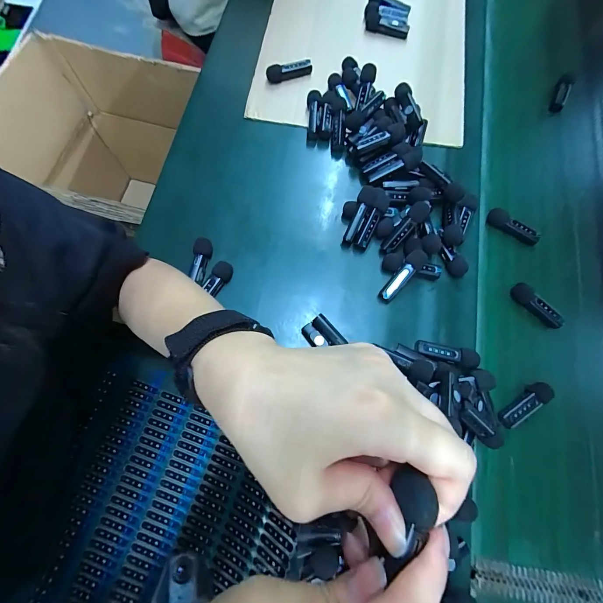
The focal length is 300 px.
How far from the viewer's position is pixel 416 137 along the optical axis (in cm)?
39.3

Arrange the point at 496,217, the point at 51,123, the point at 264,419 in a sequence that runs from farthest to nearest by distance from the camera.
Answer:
1. the point at 51,123
2. the point at 496,217
3. the point at 264,419

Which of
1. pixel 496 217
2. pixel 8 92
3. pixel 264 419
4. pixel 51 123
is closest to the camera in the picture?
pixel 264 419

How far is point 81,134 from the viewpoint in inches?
28.08

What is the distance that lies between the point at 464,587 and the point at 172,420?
295 millimetres

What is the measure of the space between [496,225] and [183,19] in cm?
83.1

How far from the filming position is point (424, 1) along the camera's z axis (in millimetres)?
551

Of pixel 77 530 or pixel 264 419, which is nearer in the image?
pixel 264 419

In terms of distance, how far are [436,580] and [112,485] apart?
11.68 inches

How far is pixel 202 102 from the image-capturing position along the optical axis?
1.485 feet

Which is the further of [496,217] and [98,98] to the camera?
[98,98]

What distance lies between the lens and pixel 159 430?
29.7 cm

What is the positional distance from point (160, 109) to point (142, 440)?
67.4cm

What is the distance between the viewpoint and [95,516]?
275mm

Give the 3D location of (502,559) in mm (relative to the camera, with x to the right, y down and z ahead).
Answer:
(191, 245, 285)

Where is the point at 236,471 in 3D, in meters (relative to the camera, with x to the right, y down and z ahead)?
(-0.062, 0.161, 0.284)

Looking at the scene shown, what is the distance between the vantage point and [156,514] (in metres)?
0.277

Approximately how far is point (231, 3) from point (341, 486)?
0.752m

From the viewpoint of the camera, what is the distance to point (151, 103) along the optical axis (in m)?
0.641

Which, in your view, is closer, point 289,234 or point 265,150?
point 289,234

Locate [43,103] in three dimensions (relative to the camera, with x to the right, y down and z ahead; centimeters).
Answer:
(-55.7, -42.8, 64.8)

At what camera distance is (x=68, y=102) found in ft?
2.140

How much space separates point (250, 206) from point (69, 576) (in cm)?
40.1
